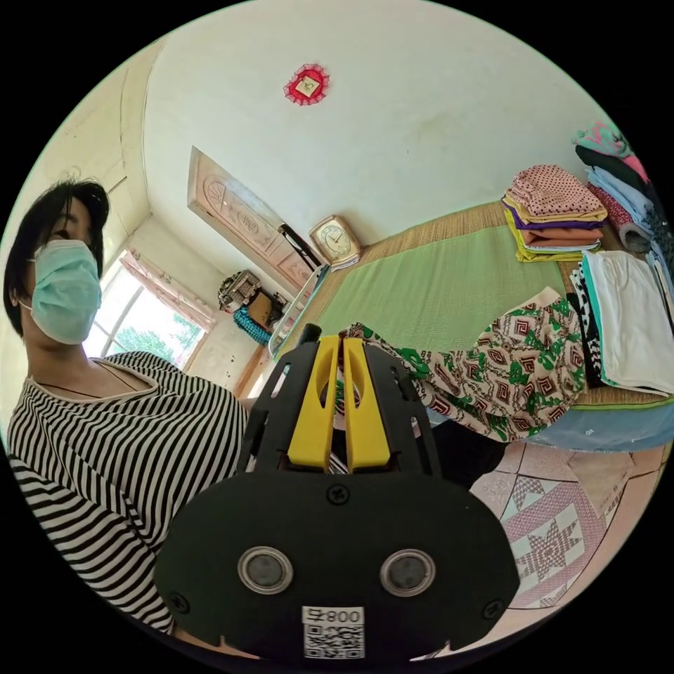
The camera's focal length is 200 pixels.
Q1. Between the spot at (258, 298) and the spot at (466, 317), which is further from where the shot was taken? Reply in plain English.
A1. Of the spot at (466, 317) and the spot at (258, 298), the one farther from the camera is the spot at (258, 298).

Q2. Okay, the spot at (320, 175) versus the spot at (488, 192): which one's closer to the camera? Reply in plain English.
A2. Of the two, the spot at (320, 175) and the spot at (488, 192), the one nearest the camera is the spot at (488, 192).

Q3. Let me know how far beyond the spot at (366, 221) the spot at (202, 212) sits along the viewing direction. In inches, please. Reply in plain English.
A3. Along the depth axis, the spot at (202, 212) lies beyond the spot at (366, 221) by 29.7 in.

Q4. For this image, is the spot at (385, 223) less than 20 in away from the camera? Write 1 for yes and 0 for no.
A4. 0

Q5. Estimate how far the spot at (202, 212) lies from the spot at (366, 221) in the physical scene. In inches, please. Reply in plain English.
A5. Between the spot at (366, 221) and the spot at (202, 212), the distance is 92.4 in.

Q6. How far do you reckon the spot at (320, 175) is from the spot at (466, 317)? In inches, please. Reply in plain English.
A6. The 3D distance between the spot at (320, 175) and the spot at (466, 317) comes to 49.6 in.

